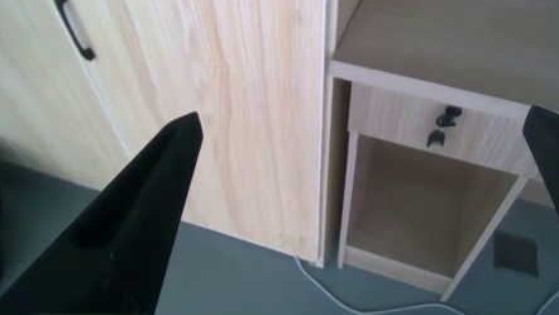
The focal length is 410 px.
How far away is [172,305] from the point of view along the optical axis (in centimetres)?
109.9

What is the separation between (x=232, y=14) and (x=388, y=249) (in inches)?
27.56

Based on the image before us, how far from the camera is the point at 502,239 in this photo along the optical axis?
1110 millimetres

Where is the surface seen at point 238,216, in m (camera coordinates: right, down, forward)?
(-0.097, 0.146, 1.027)

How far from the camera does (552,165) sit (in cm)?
10.8

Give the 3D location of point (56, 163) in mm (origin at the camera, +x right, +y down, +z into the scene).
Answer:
(-624, 18, 1233)

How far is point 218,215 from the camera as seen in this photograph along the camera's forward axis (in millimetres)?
1066

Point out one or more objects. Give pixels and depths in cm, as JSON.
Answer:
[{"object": "drawer lock", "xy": [436, 137], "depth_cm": 55.9}]

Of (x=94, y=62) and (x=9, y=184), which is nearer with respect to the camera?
(x=94, y=62)

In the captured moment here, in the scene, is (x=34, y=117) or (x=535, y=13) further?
(x=34, y=117)

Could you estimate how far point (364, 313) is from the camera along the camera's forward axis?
1040mm

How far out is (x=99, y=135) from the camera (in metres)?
0.98

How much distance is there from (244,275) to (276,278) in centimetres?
8.6

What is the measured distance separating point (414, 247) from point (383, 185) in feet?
0.61

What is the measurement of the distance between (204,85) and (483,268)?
2.875ft

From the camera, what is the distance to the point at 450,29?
578mm

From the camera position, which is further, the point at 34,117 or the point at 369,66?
the point at 34,117

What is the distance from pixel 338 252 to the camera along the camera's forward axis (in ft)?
3.69
